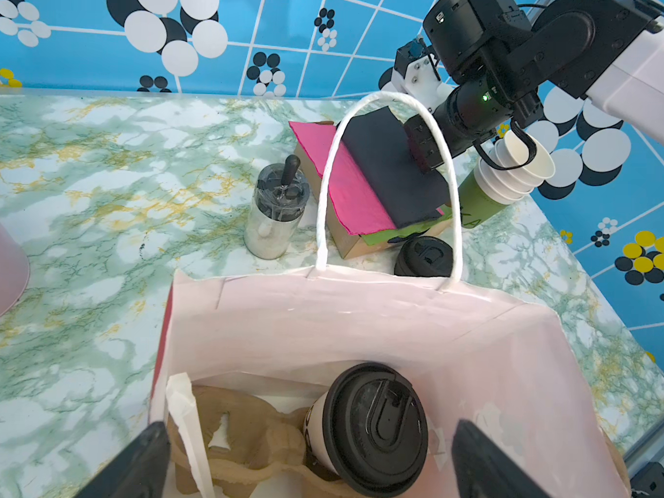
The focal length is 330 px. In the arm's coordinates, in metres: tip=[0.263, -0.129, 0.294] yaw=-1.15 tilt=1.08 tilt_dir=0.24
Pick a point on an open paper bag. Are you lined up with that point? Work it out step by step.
Open paper bag: pixel (327, 313)
Where the gripper would land if lowered straight down: (227, 464)
Offset right in the image: about 0.032 m
Offset up in the image: about 0.064 m
Image right, in the arm's axes = (cos(yaw), sin(yaw)) = (cos(-1.15), sin(-1.15)) = (0.408, -0.913)
Image up, in the arm's axes = (-sin(yaw), cos(yaw)) = (0.913, 0.408)
Move = offset right * image right + offset up * image up = 0.032 * (0.408, -0.913) + 0.064 * (0.913, 0.408) = (0.071, -0.003) m
New position = tip + move = (0.263, -0.129) + (0.071, -0.003) = (0.334, -0.132) m
Length of the move = sqrt(0.071^2 + (-0.003)^2) = 0.071 m
Lined up (within 0.02 m)? 0.071 >= 0.02, so no
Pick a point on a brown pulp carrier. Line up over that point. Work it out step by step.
Brown pulp carrier: pixel (242, 434)
Where the gripper would land if lowered straight down: (227, 464)
Offset right in the image: about 0.019 m
Offset up in the image: about 0.026 m
Image right, in the arm's axes = (cos(yaw), sin(yaw)) = (cos(-1.15), sin(-1.15)) = (0.408, -0.913)
Image up, in the arm's axes = (-sin(yaw), cos(yaw)) = (0.913, 0.408)
Move = offset right * image right + offset up * image up = 0.019 * (0.408, -0.913) + 0.026 * (0.913, 0.408) = (0.031, -0.007) m
New position = tip + move = (0.263, -0.129) + (0.031, -0.007) = (0.294, -0.136) m
Length of the move = sqrt(0.031^2 + (-0.007)^2) = 0.032 m
Lined up before the move (within 0.02 m)? 0.032 >= 0.02, so no
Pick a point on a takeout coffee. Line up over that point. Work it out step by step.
Takeout coffee: pixel (375, 429)
Where the gripper would land if lowered straight down: (227, 464)
Offset right in the image: about 0.101 m
Offset up in the image: about 0.020 m
Image right, in the arm's axes = (cos(yaw), sin(yaw)) = (cos(-1.15), sin(-1.15)) = (0.408, -0.913)
Image up, in the arm's axes = (-sin(yaw), cos(yaw)) = (0.913, 0.408)
Move = offset right * image right + offset up * image up = 0.101 * (0.408, -0.913) + 0.020 * (0.913, 0.408) = (0.059, -0.084) m
New position = tip + move = (0.263, -0.129) + (0.059, -0.084) = (0.322, -0.213) m
Length of the move = sqrt(0.059^2 + (-0.084)^2) = 0.103 m
Lined up before the move (within 0.02 m)? 0.103 >= 0.02, so no
